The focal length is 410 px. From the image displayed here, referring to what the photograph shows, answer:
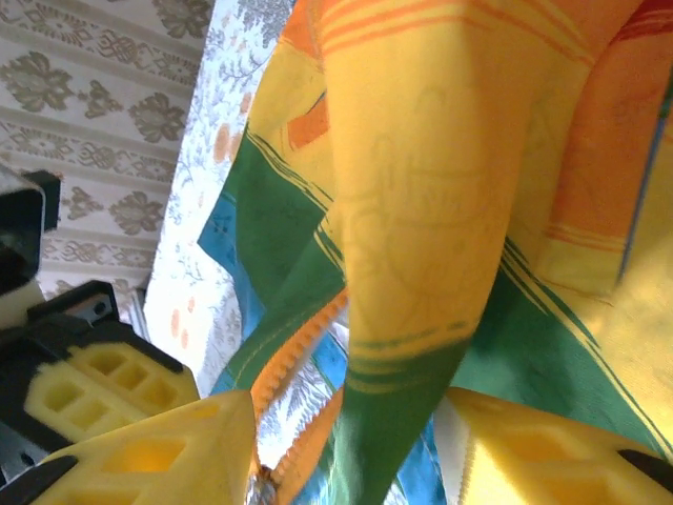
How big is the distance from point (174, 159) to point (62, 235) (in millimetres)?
183

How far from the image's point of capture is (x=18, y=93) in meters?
0.478

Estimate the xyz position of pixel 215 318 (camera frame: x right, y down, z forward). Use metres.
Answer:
(-0.109, 0.058, 0.359)

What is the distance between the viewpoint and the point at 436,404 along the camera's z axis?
0.289ft

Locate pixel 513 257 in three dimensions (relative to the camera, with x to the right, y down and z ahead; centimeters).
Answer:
(5.6, 0.2, 13.3)

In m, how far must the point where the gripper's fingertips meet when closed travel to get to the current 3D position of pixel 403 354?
0.022

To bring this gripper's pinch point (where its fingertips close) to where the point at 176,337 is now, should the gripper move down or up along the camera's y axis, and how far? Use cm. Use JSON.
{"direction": "down", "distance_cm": 5.6}

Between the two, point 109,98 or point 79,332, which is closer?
point 79,332

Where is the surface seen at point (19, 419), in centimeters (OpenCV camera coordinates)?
(-9.5, 4.9, 12.0)

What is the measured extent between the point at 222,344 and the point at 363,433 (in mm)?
277

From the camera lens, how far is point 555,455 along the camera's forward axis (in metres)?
0.069

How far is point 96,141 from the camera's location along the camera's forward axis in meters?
0.537

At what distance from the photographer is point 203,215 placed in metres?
0.415

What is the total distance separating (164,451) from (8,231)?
4.01 inches

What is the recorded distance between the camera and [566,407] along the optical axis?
0.382ft

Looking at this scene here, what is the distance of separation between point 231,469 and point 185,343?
1.220 feet

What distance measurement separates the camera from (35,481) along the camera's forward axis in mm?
58

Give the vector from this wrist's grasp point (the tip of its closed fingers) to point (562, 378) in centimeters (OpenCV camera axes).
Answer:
(6.3, 0.1, 2.5)

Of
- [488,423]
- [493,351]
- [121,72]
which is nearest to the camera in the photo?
[488,423]

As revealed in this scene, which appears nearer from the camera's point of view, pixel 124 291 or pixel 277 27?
pixel 277 27

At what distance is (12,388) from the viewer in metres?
0.128

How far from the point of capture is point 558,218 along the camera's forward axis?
4.80 inches

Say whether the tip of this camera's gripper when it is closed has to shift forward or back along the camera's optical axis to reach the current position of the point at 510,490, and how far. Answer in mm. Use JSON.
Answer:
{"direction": "back", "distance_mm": 38}

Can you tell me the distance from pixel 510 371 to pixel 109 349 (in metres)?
0.142

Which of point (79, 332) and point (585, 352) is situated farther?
point (79, 332)

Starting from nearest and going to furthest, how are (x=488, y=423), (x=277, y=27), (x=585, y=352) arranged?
1. (x=488, y=423)
2. (x=585, y=352)
3. (x=277, y=27)
